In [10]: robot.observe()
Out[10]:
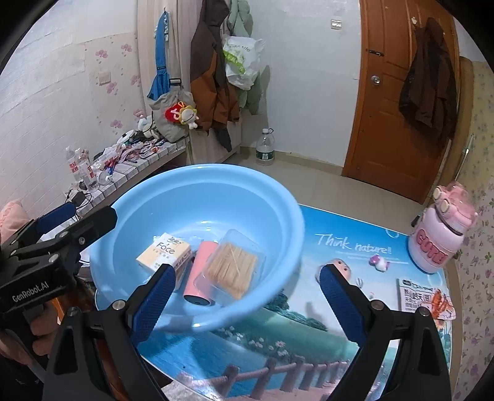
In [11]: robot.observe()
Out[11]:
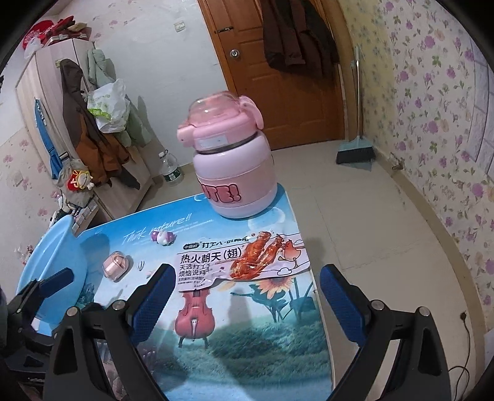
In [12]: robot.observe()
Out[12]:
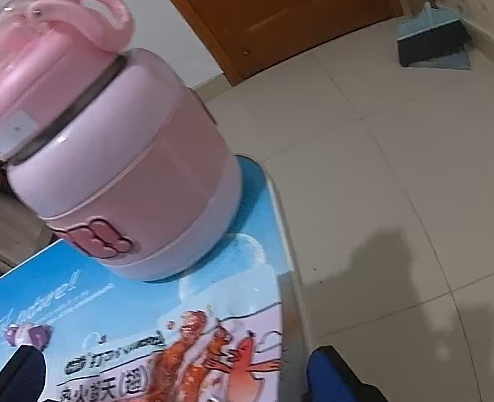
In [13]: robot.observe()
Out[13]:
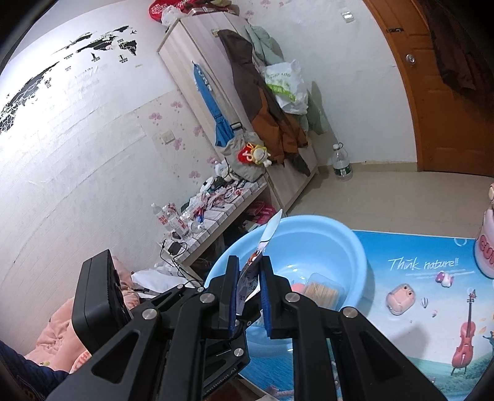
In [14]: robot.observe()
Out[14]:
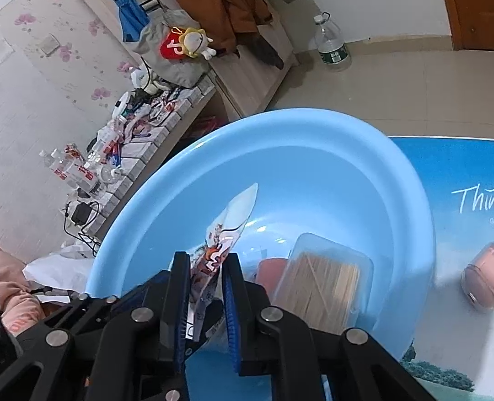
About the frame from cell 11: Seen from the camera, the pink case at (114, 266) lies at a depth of 0.218 meters.
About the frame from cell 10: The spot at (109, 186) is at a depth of 0.689 meters.
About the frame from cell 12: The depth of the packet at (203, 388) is 0.120 meters.
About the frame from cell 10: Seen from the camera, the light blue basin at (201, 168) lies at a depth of 0.295 meters.
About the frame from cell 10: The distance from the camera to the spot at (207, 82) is 0.839 meters.
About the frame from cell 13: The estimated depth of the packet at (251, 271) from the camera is 0.114 meters.
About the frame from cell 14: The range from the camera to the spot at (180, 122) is 0.976 meters.
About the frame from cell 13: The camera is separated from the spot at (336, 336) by 0.061 meters.
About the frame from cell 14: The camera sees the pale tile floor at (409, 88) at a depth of 1.038 meters.
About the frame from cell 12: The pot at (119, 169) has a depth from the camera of 0.130 meters.
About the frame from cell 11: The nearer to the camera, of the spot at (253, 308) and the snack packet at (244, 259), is the spot at (253, 308).
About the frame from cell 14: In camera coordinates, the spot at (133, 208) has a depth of 0.252 meters.
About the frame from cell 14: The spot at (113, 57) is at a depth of 1.099 meters.
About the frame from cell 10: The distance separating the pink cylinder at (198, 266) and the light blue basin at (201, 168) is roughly 0.157 meters.
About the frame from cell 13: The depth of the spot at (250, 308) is 0.146 meters.
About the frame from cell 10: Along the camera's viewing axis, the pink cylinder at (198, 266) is 0.223 meters out.
